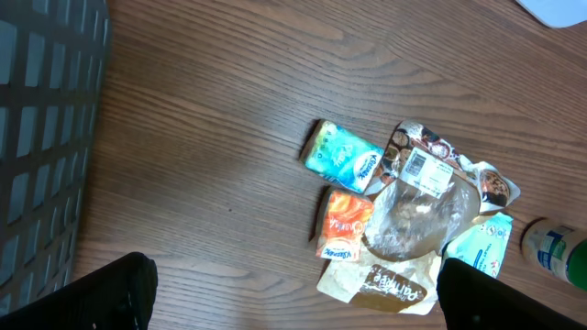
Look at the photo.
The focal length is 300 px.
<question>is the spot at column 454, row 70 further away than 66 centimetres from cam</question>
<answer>No</answer>
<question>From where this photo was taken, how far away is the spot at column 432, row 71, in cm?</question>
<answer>Estimated at 33.9 centimetres.</answer>
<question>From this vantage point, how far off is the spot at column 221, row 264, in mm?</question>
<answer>Somewhere near 335 millimetres.</answer>
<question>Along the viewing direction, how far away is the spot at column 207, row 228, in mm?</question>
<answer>324 millimetres.</answer>
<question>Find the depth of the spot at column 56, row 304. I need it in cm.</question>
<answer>6.1 centimetres.</answer>
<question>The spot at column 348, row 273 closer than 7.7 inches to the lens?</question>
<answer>No</answer>
